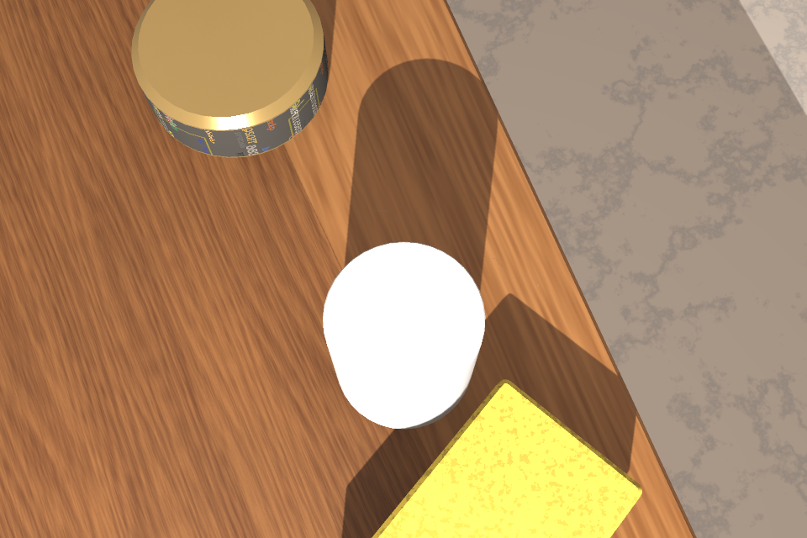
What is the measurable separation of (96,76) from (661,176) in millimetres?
982

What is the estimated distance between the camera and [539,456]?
356 millimetres

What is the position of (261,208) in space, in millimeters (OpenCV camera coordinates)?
(-64, -27, 421)

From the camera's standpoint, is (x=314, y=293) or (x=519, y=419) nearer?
(x=519, y=419)

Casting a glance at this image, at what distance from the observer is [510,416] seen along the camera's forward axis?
0.361 metres

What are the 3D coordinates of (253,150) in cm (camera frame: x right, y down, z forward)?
(-6.8, -5.3, 42.1)

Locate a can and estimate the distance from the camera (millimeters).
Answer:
(231, 71), 404 millimeters

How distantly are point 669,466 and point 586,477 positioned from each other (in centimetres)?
86.3

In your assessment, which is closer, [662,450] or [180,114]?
[180,114]

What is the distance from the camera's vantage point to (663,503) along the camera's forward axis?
1.243 feet

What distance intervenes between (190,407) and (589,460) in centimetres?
16.5

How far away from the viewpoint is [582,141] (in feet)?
4.279

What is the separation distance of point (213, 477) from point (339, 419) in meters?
0.056

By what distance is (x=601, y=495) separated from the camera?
351 millimetres

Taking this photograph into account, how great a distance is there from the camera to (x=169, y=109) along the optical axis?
0.400 m

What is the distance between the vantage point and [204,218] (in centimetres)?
41.9

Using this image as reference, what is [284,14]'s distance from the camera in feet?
1.355
